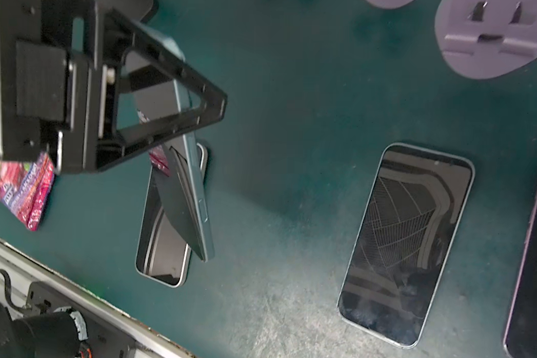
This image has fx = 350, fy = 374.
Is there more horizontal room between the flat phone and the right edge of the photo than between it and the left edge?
No
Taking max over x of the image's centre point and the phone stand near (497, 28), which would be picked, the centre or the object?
The object
